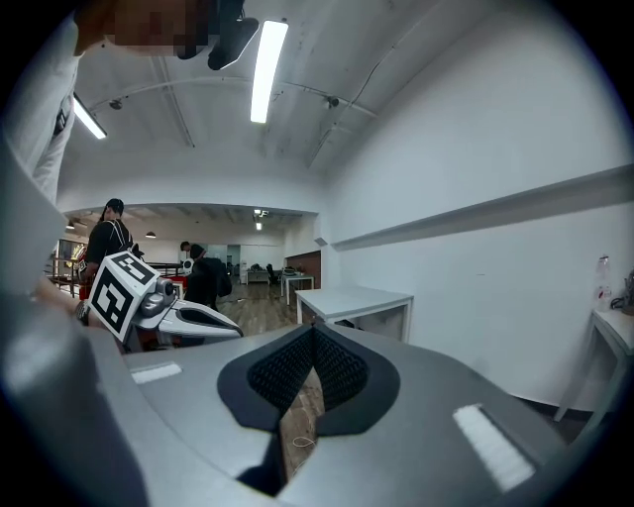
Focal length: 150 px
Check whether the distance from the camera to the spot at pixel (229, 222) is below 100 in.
No.
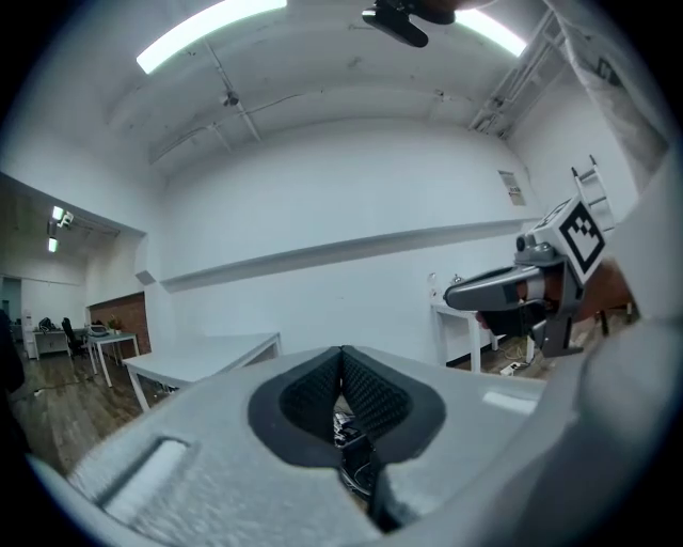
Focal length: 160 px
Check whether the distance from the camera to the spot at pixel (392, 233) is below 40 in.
No.
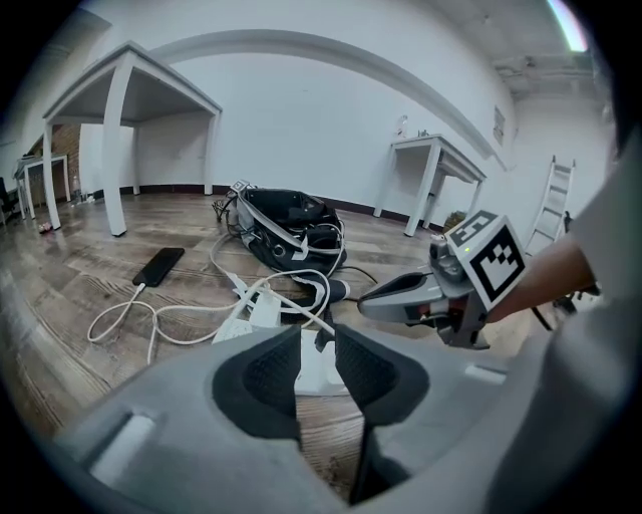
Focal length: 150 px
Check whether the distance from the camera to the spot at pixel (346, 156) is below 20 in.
No.
